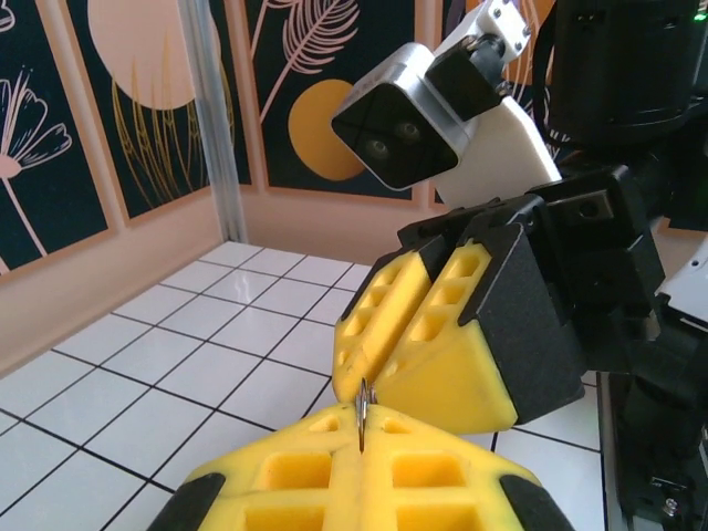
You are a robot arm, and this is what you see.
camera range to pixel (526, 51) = 60.2 cm
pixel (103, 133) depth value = 68.7 cm
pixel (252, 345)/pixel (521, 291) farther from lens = pixel (252, 345)
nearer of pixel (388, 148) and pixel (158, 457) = pixel (388, 148)
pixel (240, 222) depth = 97.0 cm
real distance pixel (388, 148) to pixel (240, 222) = 85.4 cm
